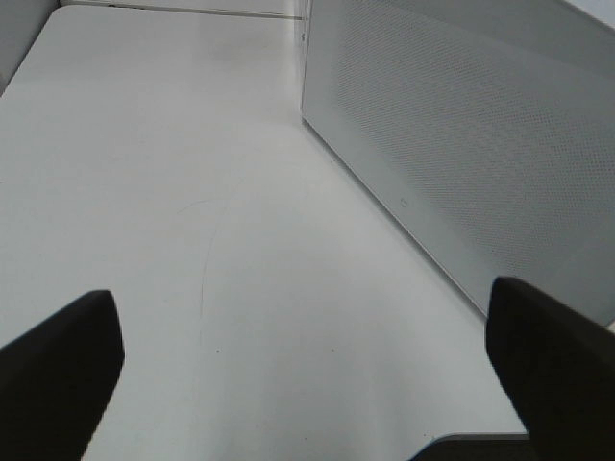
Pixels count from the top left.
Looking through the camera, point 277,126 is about 0.547 meters away.
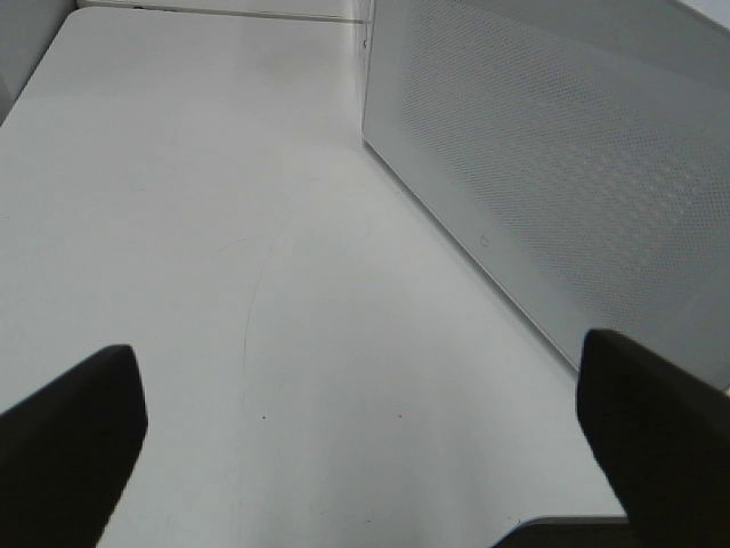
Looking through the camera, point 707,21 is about 0.233 meters away.
